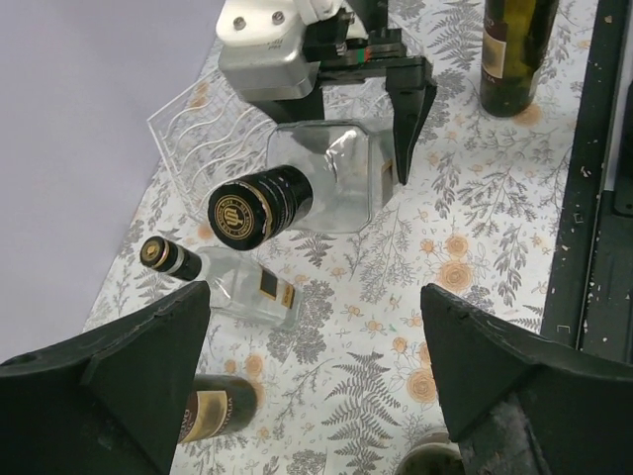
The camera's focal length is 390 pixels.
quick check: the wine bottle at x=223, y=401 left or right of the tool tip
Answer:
left
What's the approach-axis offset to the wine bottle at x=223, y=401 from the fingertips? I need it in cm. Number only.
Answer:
6.8
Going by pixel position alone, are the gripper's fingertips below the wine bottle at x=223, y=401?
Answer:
no
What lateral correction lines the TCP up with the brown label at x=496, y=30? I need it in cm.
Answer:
20.2 right
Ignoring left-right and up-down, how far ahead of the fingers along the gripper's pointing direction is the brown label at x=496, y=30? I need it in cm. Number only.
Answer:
38.3
